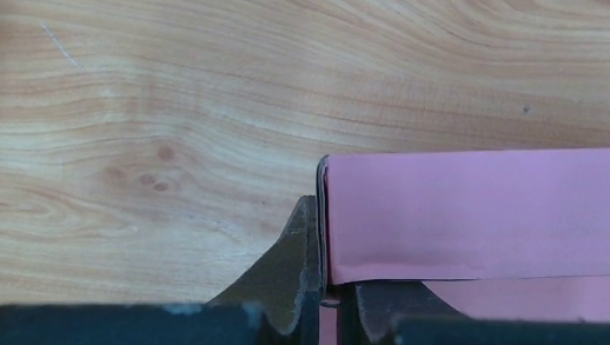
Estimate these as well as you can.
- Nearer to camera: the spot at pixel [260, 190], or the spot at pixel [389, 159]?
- The spot at pixel [389, 159] is the nearer one.
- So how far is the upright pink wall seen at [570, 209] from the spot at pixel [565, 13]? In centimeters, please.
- Best guess: 10.9 centimetres.
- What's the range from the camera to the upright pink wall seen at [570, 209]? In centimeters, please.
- Around 8.7 centimetres.
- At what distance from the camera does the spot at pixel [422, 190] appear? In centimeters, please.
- I'd say 8.9 centimetres.
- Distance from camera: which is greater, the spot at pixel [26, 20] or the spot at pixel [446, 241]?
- Looks like the spot at pixel [26, 20].
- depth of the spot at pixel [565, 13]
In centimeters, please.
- I'd say 16.7 centimetres.
